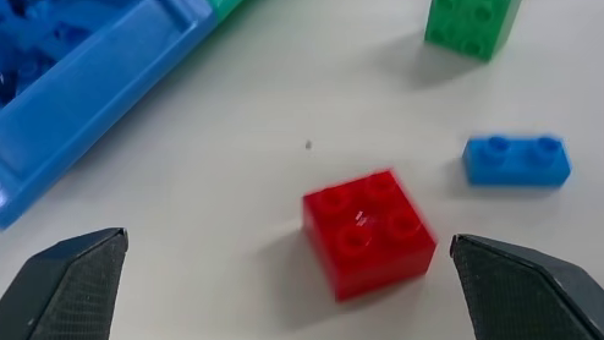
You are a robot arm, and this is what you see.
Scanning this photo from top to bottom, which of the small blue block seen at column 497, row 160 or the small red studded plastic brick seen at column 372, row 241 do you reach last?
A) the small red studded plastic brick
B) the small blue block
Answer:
A) the small red studded plastic brick
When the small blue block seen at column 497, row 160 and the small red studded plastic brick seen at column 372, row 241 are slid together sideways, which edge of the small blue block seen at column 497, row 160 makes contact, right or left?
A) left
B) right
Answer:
A) left
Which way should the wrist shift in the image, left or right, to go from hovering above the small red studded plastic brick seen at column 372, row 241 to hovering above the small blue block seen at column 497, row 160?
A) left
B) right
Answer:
B) right
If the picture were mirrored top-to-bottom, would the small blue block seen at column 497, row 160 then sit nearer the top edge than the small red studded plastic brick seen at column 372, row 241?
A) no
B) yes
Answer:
A) no
